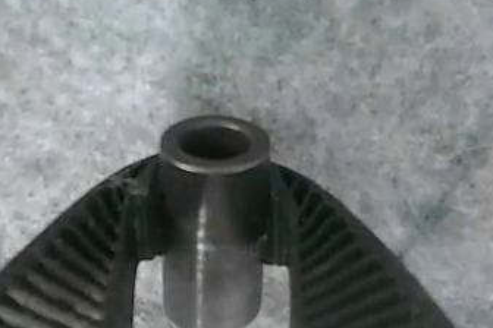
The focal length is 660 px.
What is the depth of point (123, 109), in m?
0.130
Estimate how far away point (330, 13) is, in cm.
12.7
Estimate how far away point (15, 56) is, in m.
0.127
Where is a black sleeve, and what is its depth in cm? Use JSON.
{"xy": [210, 256], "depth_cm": 11.2}
